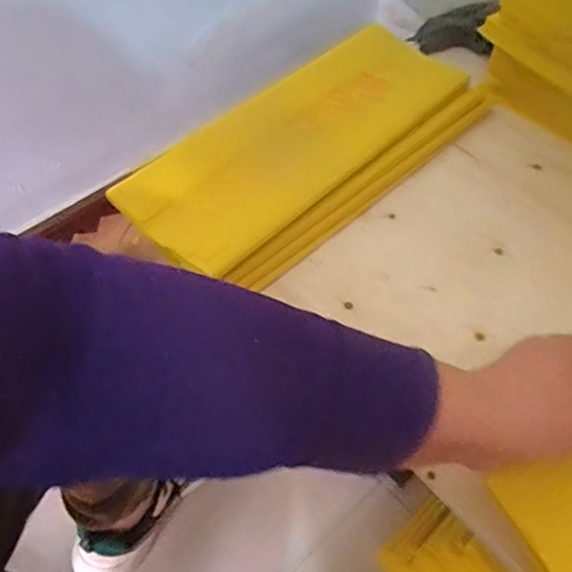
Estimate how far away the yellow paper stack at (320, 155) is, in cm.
54.8
